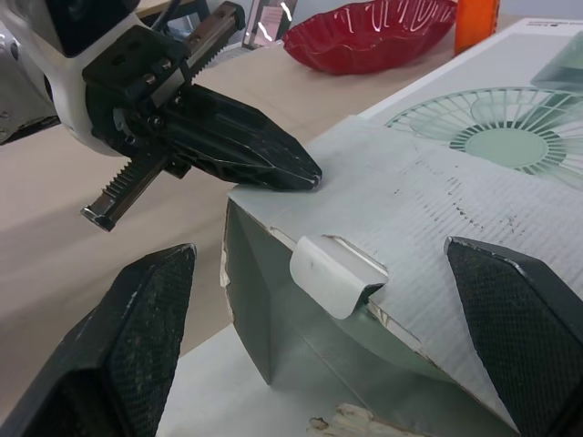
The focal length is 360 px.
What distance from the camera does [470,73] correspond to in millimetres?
191

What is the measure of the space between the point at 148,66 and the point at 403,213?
0.364 feet

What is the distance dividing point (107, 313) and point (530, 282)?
0.077 meters

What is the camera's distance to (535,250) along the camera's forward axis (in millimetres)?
99

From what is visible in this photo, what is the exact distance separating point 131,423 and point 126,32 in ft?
0.463

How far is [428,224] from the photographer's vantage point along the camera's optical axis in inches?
4.50

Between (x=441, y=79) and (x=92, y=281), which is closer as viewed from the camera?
(x=441, y=79)

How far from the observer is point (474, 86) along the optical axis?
179mm

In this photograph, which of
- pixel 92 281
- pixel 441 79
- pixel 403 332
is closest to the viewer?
pixel 403 332

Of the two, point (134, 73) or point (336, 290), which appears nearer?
point (336, 290)

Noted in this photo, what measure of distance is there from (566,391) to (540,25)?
0.242 meters

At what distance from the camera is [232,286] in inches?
5.92

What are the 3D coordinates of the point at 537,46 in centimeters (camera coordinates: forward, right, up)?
(19.7, 13.3, 9.6)

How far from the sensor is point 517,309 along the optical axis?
0.070 meters

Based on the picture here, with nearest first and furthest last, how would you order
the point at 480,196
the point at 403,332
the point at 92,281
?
1. the point at 403,332
2. the point at 480,196
3. the point at 92,281

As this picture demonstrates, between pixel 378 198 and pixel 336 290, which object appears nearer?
pixel 336 290

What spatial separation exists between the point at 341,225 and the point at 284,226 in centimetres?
2.0

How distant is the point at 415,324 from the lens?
9.1 centimetres

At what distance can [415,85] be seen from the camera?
0.195 meters

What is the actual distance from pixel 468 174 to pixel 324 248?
2.44 inches

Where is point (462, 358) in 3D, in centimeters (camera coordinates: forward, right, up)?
(8.3, 3.9, -3.2)

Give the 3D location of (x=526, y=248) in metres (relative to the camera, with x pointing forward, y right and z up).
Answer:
(0.100, 0.064, -0.008)

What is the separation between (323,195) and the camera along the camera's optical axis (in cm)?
13.6
